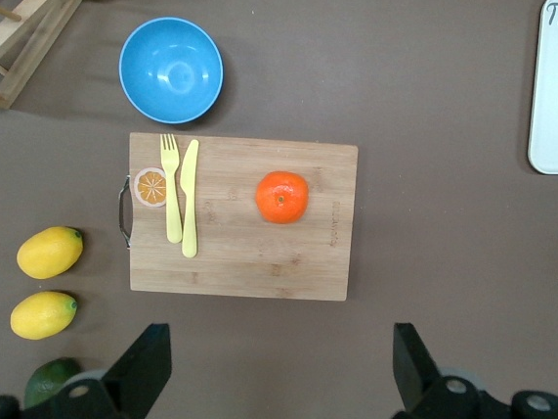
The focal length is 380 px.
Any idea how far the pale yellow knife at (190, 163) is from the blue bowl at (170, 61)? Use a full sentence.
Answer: Taking depth into account, the pale yellow knife at (190, 163) and the blue bowl at (170, 61) are 15 centimetres apart.
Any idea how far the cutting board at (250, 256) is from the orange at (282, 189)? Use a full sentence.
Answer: Taking depth into account, the cutting board at (250, 256) and the orange at (282, 189) are 13 centimetres apart.
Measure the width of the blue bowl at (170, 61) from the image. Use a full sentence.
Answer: In reality, the blue bowl at (170, 61) is 13 centimetres wide.
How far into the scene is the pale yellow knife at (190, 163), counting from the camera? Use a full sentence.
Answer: The pale yellow knife at (190, 163) has a depth from the camera of 54 centimetres.
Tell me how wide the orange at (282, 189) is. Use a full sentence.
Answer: The span of the orange at (282, 189) from edge to edge is 7 centimetres.
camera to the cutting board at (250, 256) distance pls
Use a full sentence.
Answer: Along the camera's viewing axis, the cutting board at (250, 256) is 57 centimetres out.
